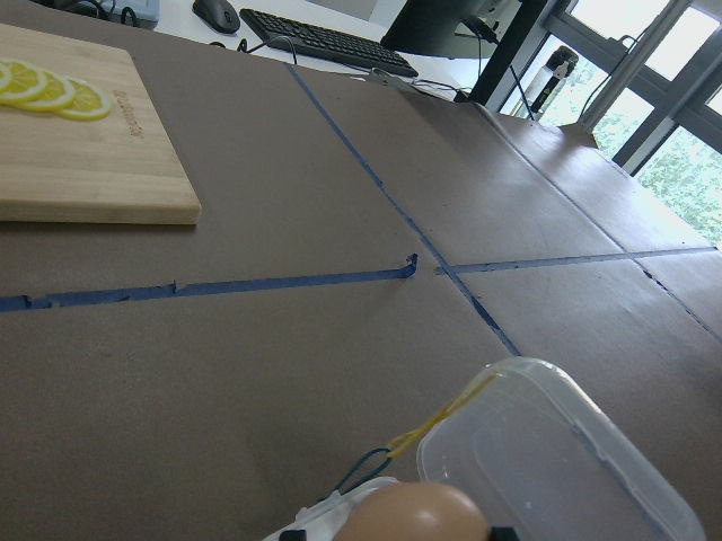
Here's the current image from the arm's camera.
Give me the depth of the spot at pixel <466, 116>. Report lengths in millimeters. Roughly 918mm.
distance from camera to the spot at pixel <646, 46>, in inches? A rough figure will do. That's 42in.
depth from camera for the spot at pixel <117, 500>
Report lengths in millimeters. Estimated at 233mm.
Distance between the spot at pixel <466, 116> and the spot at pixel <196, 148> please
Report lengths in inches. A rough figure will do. Estimated: 23in.
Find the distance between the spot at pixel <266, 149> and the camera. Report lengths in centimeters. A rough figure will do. 52cm from the camera.
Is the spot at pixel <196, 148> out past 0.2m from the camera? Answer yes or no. yes
